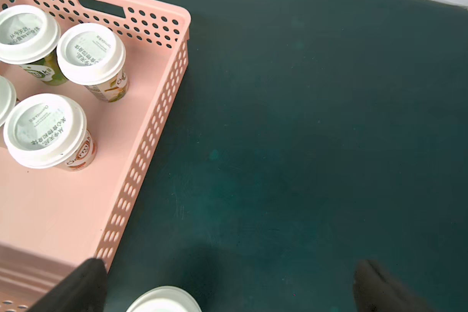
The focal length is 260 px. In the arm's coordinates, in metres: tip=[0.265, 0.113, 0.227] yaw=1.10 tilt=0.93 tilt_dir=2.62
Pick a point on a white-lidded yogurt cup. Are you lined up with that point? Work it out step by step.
White-lidded yogurt cup: at (47, 137)
Where the gripper would land if lowered straight down: (210, 270)
Offset right in the image: about -0.169 m
Offset up in the image: about 0.110 m
Image right, in the arm's axes = (cos(yaw), sin(yaw)) = (cos(1.10), sin(1.10)) = (0.454, 0.891)
Image up, in the arm's axes = (-sin(yaw), cos(yaw)) = (-0.891, 0.454)
Move = offset right * image right + offset up * image up = -0.169 * (0.454, 0.891) + 0.110 * (-0.891, 0.454) = (-0.175, -0.101) m
Goal = tip + move = (0.265, 0.113) + (-0.175, -0.101) = (0.090, 0.012) m
Length of the move = sqrt((-0.175)^2 + (-0.101)^2) = 0.202 m
Lined up (within 0.02 m)? 0.202 >= 0.02, so no
